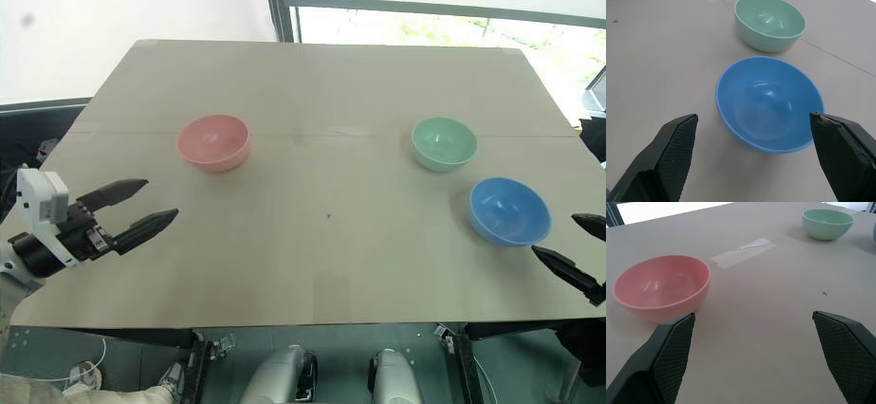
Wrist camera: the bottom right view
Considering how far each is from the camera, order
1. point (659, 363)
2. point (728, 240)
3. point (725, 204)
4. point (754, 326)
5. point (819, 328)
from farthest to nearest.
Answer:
point (725, 204), point (728, 240), point (754, 326), point (819, 328), point (659, 363)

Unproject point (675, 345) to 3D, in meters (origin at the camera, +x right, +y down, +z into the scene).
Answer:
(-0.028, 0.018, 0.074)

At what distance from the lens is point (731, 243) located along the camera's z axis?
1.534ft

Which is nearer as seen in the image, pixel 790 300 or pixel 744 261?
pixel 790 300

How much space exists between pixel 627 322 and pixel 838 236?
0.531 meters

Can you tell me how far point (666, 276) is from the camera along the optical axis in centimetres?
31.4

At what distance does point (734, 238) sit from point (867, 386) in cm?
49.0

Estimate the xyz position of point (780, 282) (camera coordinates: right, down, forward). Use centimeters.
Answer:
(7.7, -4.0, 34.1)

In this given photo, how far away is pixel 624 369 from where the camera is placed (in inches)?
2.23

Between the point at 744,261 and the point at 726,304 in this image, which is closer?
the point at 726,304

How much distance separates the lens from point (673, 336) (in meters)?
0.072

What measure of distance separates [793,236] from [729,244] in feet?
0.636

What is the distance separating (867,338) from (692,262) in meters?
0.275

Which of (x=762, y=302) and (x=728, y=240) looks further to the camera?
(x=728, y=240)

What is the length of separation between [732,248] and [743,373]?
0.334 metres

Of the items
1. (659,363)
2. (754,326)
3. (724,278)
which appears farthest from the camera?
(724,278)

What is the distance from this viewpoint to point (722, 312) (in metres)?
0.276

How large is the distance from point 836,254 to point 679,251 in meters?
0.386

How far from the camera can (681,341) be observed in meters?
0.081

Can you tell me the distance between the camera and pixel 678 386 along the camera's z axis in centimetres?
7.5

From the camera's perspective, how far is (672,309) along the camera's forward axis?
0.211 metres

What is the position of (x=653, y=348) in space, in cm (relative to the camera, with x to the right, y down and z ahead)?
(-3.2, 1.7, 6.3)

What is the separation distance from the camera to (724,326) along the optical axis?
0.255 metres
